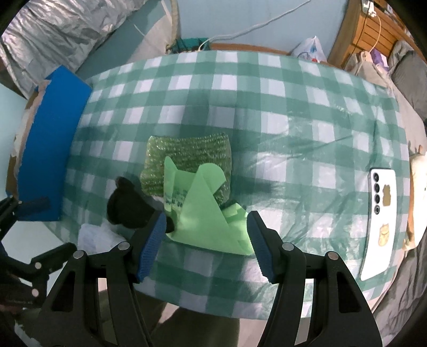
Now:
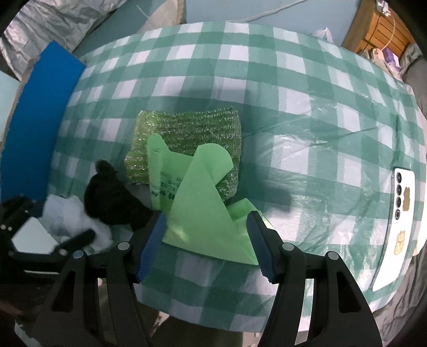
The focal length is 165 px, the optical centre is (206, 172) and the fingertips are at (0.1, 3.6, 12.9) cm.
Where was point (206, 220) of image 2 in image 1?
[207, 220]
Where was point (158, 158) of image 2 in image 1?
[170, 175]
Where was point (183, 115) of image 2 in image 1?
[185, 140]
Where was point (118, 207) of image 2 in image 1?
[138, 215]
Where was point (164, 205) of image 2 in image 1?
[174, 212]
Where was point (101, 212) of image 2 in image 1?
[122, 219]
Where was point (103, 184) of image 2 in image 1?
[123, 196]
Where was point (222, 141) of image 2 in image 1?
[217, 160]
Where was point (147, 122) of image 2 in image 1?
[157, 146]
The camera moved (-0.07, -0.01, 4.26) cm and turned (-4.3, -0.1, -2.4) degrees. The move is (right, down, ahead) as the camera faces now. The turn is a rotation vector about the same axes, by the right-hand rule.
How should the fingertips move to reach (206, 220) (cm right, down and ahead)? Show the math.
In image 1: (207, 220)
Lens distortion: small
Without the rotation = (207, 220) rotated by (4.3, 0.1, 2.4) degrees = (206, 207)
Disparity in y = 207 − 220 = -13 px
Pixels from centre = 207 − 172 = 35 px
Depth = (focal length × move down − pixels from centre × move ahead) ÷ disparity = (165 × (-0.01) − 35 × 4.26) ÷ (-13) = (-1.65 − 149.1) ÷ (-13) = -150.75 ÷ (-13) = 11.6 cm
Right of the camera = (x − centre x) × depth ÷ focal length = (206 − 206) × 11.6 ÷ 165 = 0.0 cm
Down from the camera = (y − centre y) × depth ÷ focal length = (220 − 172) × 11.6 ÷ 165 = 3.4 cm
Offset = (right, down, depth) − fingertips = (0.0, 3.4, 11.6) − (0.1, 3.6, 12.9) = (-0.1, -0.2, -1.3) cm
Is that point where the fingertips would close? yes
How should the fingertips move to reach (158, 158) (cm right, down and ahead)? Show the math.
In image 1: (170, 175)
Lens distortion: too large to triangulate
Estimated depth ≈ 12.5 cm
Right of the camera ≈ -3.8 cm
Down from the camera ≈ -1.1 cm
Offset = (right, down, depth) − fingertips = (-3.8, -1.1, 12.5) − (0.1, 3.6, 12.9) = (-3.9, -4.7, -0.4) cm
Is that point where the fingertips would close? no
